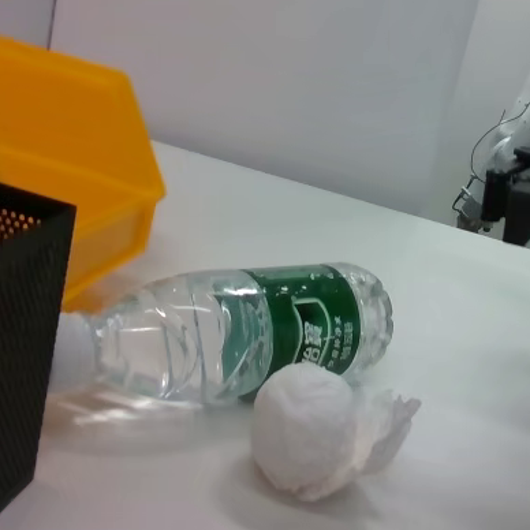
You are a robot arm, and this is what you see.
Which of these is closer to the viewer: the bottle @ (247, 332) or the yellow bin @ (22, 150)?
the bottle

Does the white paper ball @ (316, 429) stretch wider than 2.9 centimeters?
yep

